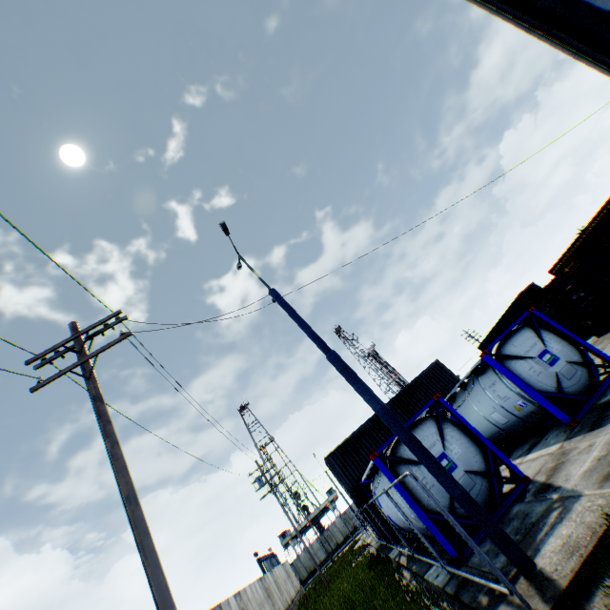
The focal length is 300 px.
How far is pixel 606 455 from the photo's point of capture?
6.02m

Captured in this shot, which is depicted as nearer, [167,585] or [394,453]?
[167,585]

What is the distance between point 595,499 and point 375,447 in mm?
18384

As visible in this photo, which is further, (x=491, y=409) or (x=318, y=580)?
(x=318, y=580)

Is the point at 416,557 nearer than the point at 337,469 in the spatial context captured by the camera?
Yes

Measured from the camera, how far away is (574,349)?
1033 centimetres

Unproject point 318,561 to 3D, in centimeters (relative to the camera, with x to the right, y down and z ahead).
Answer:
(216, 4014, 4766)

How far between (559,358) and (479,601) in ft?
25.8

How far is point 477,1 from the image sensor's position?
26.0ft

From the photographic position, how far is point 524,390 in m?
9.66

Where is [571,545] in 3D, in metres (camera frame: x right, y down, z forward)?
(4.06, 3.67, 4.65)

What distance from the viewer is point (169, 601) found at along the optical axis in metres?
4.61

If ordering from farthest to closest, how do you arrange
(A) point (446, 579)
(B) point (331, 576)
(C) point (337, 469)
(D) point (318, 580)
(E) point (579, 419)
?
(D) point (318, 580) → (B) point (331, 576) → (C) point (337, 469) → (E) point (579, 419) → (A) point (446, 579)

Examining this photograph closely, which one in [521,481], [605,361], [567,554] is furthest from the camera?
[605,361]

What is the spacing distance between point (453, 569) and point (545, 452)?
4588mm

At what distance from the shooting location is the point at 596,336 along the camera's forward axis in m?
17.4

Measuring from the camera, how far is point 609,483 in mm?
5164

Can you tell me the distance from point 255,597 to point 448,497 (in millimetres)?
20132

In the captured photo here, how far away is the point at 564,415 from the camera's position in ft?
29.7

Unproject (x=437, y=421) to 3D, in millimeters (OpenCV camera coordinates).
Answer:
(4078, 3607, 9422)

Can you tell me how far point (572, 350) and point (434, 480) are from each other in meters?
6.66

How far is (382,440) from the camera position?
2233cm

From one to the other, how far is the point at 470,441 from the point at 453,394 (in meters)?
5.91
